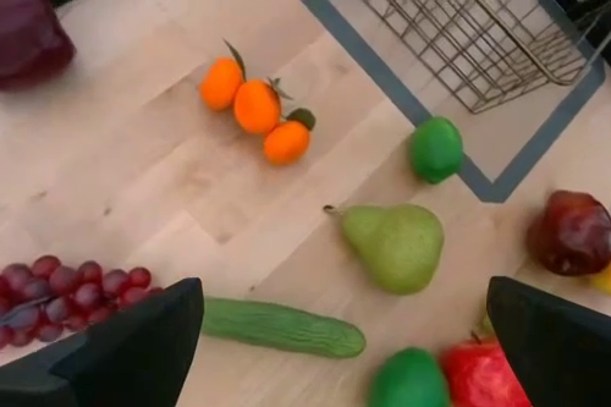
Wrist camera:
[request] I want to point straight at the purple grapes @ (43, 300). In my camera view, up or down?
[reply] Down
[request] how far till the fingertips are even with the purple grapes @ (43, 300)
No need to be exact.
[reply] 14cm
[request] Is the target, the purple grapes @ (43, 300), left or right of where the fingers are?
[reply] Left
